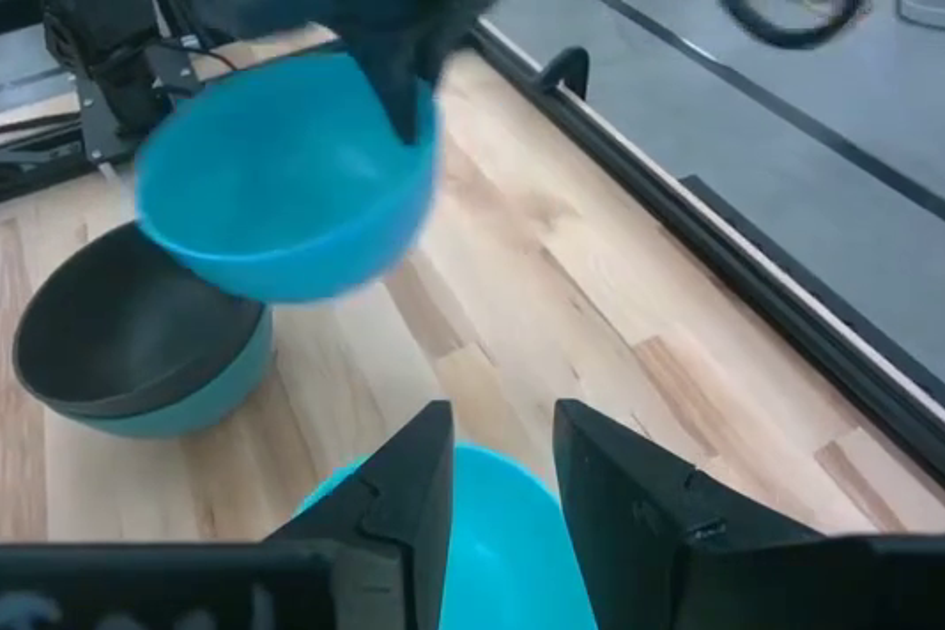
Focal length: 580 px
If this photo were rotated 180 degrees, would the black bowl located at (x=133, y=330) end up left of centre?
No
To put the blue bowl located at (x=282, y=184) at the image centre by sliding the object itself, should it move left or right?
Right
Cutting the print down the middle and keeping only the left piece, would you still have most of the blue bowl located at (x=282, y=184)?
Yes
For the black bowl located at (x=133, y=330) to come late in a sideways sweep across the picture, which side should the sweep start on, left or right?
Right
